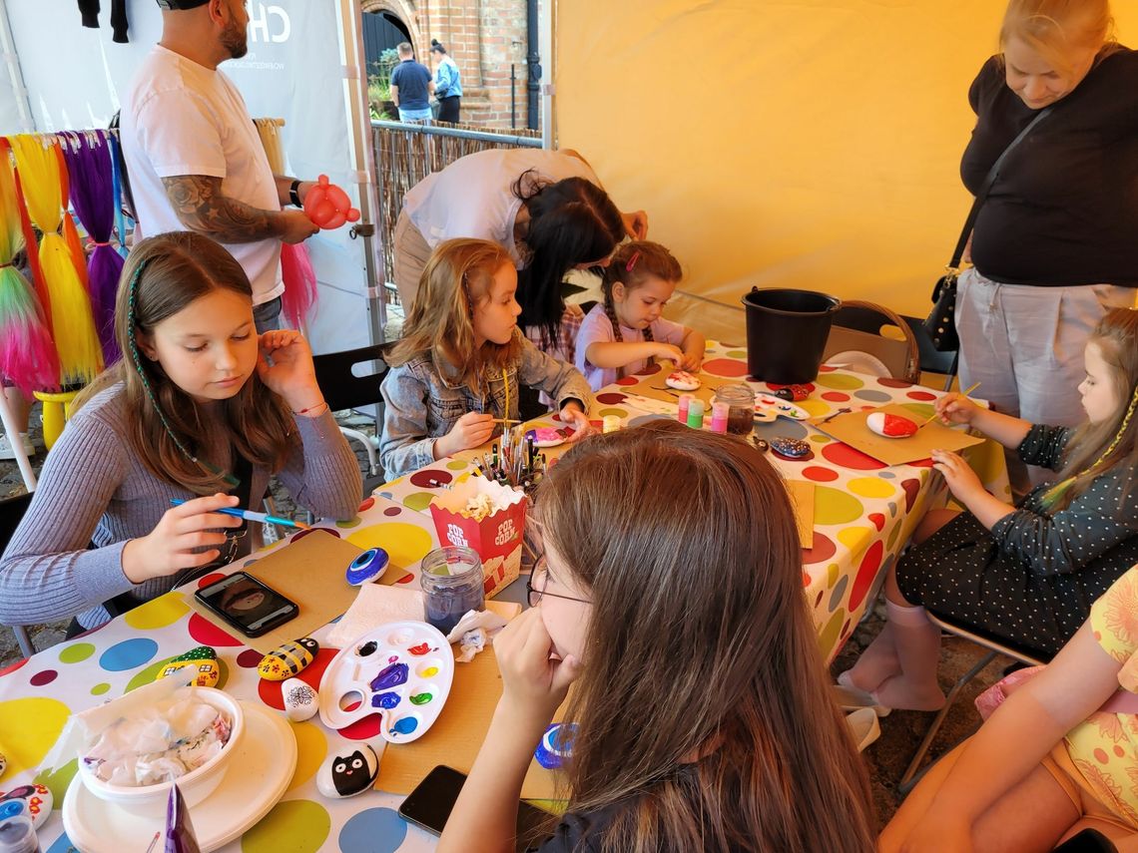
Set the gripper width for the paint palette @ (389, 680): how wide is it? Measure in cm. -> about 16.1 cm
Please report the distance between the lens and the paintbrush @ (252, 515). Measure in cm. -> about 111.5 cm
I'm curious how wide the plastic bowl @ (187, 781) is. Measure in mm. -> about 138 mm
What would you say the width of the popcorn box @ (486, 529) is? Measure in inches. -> about 4.8 in
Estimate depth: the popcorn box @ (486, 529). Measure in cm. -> about 115.6 cm
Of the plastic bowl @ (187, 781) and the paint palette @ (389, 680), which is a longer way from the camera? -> the paint palette
